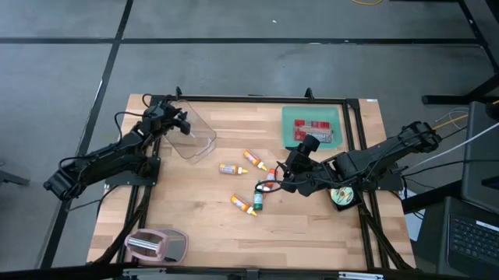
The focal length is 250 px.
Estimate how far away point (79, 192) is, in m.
0.740
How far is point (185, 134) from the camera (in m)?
0.977
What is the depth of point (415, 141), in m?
0.629
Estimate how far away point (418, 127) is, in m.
0.689
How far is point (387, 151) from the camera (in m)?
0.637
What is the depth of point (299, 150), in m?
0.776
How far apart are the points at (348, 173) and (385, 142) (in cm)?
13.0
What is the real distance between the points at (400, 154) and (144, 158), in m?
0.874
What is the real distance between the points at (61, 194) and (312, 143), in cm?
73.5
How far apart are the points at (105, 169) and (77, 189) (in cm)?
11.1
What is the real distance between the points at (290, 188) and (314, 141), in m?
0.161
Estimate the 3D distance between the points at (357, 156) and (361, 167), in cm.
3.0
